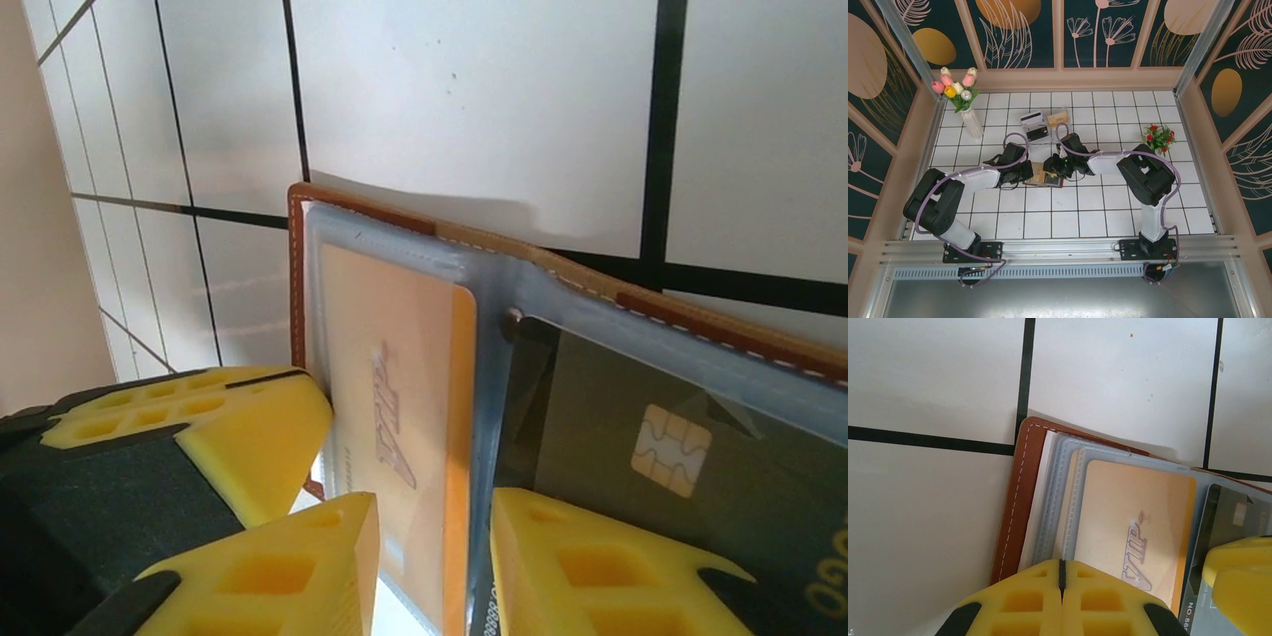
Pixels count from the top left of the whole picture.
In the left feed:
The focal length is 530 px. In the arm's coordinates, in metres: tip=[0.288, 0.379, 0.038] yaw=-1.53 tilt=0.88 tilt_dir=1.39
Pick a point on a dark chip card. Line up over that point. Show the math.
Dark chip card: pixel (636, 437)
Going straight down, the gripper lands at: (471, 496)
Gap right in the picture: about 0.029 m
Gap up in the picture: about 0.023 m
Picture right, in the arm's axes = (cos(yaw), sin(yaw)) = (cos(-1.53), sin(-1.53)) = (0.041, -0.999)
Picture up, in the arm's axes = (-sin(yaw), cos(yaw)) = (0.999, 0.041)
Move = gap right * picture right + gap up * picture up = 0.029 * (0.041, -0.999) + 0.023 * (0.999, 0.041) = (0.024, -0.028) m
Target = tip + move = (0.288, 0.379) + (0.024, -0.028) = (0.312, 0.351) m
Distance to move = sqrt(0.024^2 + (-0.028)^2) = 0.037 m
Lined up to begin with (within 0.02 m)? 0.037 >= 0.02, so no
